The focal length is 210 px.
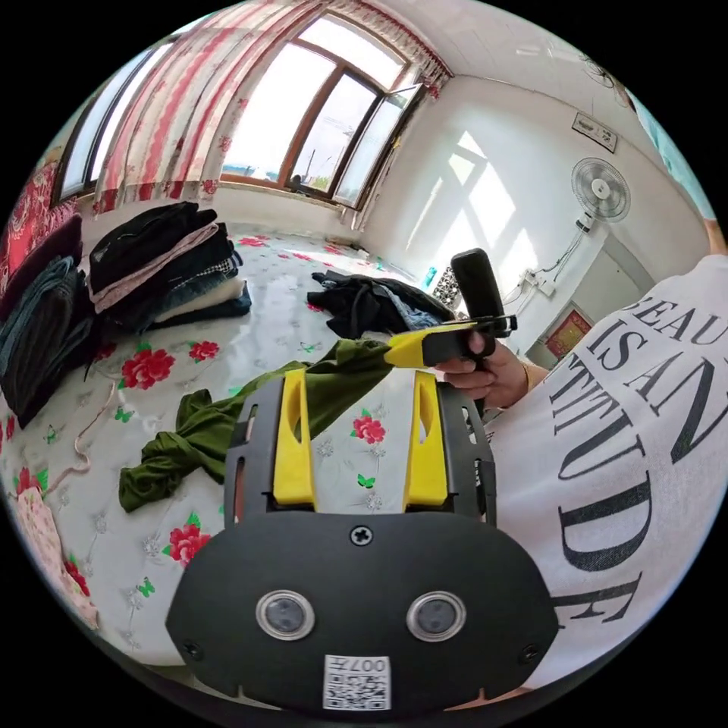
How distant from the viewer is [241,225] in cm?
149.9

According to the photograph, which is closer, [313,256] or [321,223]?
[313,256]

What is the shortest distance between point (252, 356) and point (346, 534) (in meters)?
0.666

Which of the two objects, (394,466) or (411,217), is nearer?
(394,466)

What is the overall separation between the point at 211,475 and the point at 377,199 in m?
3.075

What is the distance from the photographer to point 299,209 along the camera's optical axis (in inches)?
70.94

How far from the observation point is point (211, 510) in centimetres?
28.2

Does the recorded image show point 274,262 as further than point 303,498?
Yes

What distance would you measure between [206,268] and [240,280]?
0.190 m

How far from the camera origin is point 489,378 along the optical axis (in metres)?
0.203

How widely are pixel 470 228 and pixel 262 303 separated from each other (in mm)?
2144

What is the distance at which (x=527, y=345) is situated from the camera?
1769 mm

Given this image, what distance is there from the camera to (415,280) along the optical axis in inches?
90.50

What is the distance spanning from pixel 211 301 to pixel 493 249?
7.646 feet

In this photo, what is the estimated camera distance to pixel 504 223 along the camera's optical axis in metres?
1.536

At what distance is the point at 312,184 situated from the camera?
1.873m

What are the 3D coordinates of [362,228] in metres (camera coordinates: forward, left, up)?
(2.465, 0.070, 1.881)

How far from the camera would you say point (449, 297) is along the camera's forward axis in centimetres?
207.9

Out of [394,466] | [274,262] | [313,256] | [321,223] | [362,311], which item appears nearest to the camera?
[394,466]

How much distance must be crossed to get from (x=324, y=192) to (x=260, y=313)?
2327mm

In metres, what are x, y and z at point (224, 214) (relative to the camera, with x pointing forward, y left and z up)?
(1.328, 1.266, 1.379)

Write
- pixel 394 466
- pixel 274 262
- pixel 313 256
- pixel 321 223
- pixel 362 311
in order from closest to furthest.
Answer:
1. pixel 394 466
2. pixel 362 311
3. pixel 274 262
4. pixel 313 256
5. pixel 321 223

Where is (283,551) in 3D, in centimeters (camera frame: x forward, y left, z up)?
(4.0, 2.2, -4.7)
